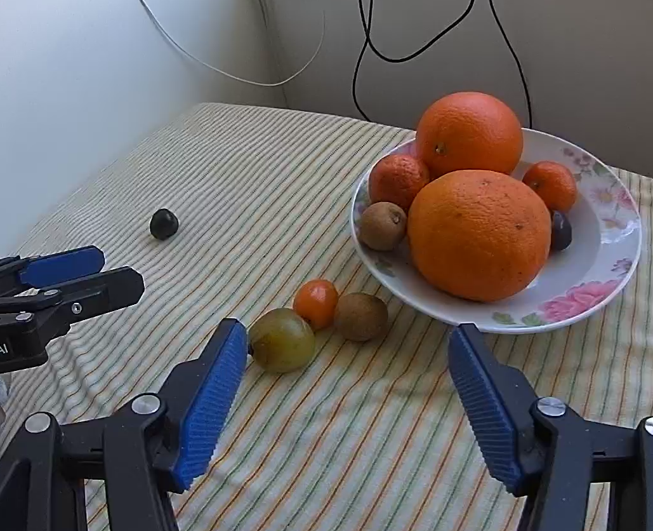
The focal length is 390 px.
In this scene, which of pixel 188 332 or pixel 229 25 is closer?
pixel 188 332

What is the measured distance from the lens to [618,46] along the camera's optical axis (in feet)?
0.957

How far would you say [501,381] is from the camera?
0.082 m

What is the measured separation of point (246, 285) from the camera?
0.248 m

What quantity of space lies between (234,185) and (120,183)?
16.1 cm

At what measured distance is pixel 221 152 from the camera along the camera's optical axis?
1.232 feet

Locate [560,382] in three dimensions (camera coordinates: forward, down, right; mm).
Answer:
(158, 59, 111)

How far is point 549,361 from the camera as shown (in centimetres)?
16.4

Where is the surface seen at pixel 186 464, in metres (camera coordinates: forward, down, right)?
(0.068, 0.041, -0.028)

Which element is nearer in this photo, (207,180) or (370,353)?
(370,353)

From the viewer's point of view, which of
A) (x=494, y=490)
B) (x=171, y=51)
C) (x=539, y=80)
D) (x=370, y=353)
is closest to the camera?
(x=494, y=490)

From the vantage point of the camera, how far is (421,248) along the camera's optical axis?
17.7 cm

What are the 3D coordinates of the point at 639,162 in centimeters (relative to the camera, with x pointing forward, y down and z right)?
(36.6, -12.2, 39.9)

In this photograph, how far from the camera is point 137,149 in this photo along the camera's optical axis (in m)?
0.439

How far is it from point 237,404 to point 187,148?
31.5 cm

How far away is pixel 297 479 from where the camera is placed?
15.6 centimetres

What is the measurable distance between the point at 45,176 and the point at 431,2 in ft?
1.703

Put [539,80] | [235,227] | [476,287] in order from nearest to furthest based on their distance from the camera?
[476,287] < [235,227] < [539,80]

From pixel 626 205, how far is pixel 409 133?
8.00 inches

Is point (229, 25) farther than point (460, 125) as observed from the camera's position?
Yes

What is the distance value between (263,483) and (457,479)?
8.5cm

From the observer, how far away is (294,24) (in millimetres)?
520

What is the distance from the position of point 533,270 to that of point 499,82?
368 millimetres
